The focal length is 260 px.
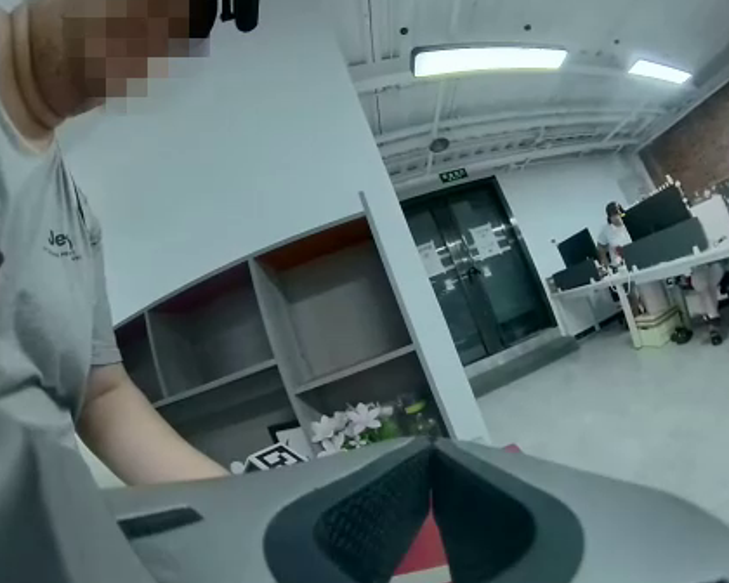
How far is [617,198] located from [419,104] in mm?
3396

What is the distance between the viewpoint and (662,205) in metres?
1.095

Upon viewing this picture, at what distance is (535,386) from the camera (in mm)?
2106

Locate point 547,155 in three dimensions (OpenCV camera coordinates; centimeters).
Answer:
(241.4, -197.5, 281.4)

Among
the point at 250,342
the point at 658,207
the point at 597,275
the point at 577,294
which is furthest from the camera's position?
the point at 577,294

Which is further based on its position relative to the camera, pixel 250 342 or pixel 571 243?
pixel 571 243

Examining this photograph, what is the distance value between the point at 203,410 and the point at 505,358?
2.979m

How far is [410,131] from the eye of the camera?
88.67 inches

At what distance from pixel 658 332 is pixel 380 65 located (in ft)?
10.708

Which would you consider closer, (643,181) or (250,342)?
(250,342)

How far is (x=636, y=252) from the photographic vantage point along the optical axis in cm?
142.4

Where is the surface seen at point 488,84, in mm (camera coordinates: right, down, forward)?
(998, -1929, 1850)

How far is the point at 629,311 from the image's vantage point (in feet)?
5.532

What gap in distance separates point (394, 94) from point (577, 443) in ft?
9.524

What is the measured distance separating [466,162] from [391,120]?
132.5 cm

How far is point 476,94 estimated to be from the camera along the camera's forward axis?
1.967 metres

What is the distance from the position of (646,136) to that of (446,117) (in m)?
3.762

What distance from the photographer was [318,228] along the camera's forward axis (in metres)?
0.565

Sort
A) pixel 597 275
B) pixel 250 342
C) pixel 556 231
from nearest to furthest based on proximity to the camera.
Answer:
1. pixel 250 342
2. pixel 597 275
3. pixel 556 231

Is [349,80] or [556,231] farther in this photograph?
[556,231]

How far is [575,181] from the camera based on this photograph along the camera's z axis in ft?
9.409

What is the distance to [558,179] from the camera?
115.27 inches

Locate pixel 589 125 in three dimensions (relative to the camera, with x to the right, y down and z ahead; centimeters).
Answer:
(288.0, -238.7, 237.5)
